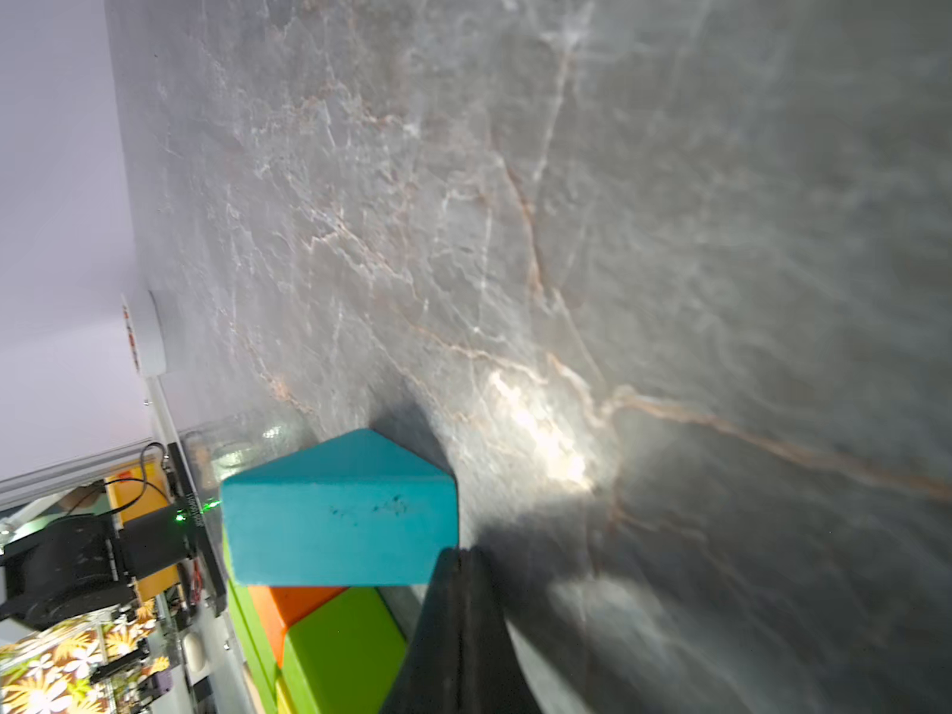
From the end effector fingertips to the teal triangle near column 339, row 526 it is 3.0 cm.
